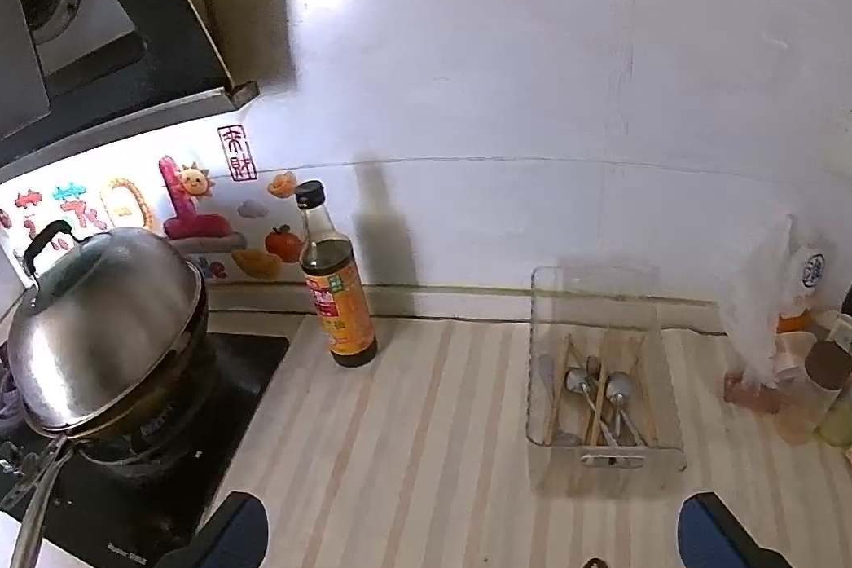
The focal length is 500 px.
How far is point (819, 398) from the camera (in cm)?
40.8
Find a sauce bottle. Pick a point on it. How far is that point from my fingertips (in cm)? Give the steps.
Where the fingertips would meet: at (467, 480), depth ≈ 13.1 cm
Sauce bottle: at (335, 294), depth ≈ 50.7 cm
Forward = object depth − fingertip depth = 50.7 − 13.1 = 37.6 cm
Right of the fingertips ≈ -13.9 cm
Down from the fingertips ≈ -9.4 cm
Distance = √(forward² + right² + down²) = √(37.6² + (-13.9)² + (-9.4)²) = 41.2 cm
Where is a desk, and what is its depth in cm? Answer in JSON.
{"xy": [401, 449], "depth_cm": 50.1}
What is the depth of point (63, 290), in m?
0.364
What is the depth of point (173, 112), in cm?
38.0
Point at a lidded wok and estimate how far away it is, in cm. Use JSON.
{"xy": [107, 343], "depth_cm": 38.3}
